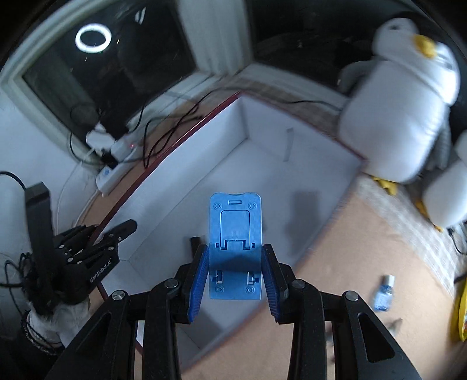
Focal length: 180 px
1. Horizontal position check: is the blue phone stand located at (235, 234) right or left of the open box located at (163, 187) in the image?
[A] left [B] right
[B]
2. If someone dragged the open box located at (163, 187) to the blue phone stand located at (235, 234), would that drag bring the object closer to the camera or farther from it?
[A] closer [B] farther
[A]
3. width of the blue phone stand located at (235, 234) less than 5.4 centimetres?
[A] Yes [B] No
[A]
